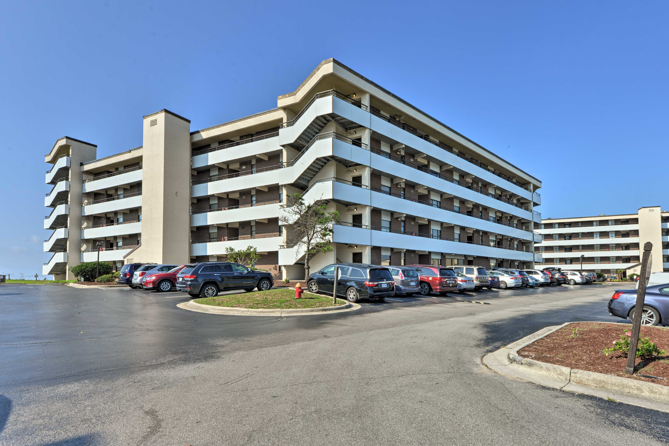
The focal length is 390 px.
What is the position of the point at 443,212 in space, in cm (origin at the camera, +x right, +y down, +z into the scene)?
(1156, -116, 4175)

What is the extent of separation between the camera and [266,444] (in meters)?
3.71

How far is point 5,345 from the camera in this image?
8516 millimetres

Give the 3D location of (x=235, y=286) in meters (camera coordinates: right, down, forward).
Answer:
(-4.96, 3.20, 19.75)

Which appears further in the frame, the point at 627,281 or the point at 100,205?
the point at 627,281

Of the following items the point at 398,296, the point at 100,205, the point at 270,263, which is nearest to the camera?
the point at 398,296

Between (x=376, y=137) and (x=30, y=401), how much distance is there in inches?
1251

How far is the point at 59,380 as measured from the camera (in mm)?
5895

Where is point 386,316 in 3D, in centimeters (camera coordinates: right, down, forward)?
(178, 319, 1344)

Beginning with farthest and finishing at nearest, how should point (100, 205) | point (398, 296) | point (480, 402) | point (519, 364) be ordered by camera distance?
point (100, 205) → point (398, 296) → point (519, 364) → point (480, 402)

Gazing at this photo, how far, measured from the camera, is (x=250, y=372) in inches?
247

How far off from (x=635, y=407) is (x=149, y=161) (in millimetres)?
42671

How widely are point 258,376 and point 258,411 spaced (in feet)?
4.94

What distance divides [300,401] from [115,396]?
7.94 feet

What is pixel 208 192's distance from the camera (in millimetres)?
40125

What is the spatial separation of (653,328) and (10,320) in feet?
59.0

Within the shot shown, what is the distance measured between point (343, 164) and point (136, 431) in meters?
28.5

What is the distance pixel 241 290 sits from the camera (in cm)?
2250

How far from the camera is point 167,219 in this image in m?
38.7

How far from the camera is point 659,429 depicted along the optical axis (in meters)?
4.17

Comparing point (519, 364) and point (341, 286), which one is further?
point (341, 286)

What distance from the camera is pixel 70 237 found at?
162 feet

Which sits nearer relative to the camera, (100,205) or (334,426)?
(334,426)
